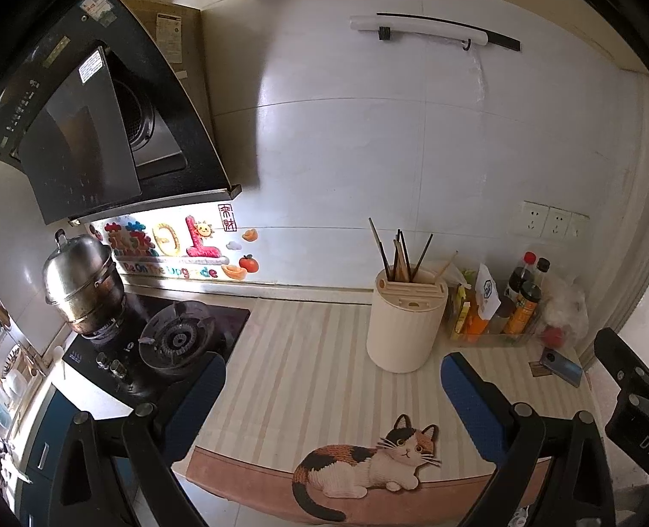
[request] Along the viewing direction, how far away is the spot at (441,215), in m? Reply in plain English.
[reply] From the lens, the spot at (441,215) is about 0.532 m away.
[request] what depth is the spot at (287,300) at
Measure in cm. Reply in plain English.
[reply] The spot at (287,300) appears at a camera distance of 74.5 cm.
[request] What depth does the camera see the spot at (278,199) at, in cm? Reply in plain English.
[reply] The estimated depth of the spot at (278,199) from the camera is 58.2 cm.
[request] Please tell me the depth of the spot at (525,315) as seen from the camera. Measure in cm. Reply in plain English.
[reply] The range from the camera to the spot at (525,315) is 48.2 cm.
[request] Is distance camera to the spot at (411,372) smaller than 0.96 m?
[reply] Yep.
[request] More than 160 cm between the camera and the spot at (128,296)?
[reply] Nope.
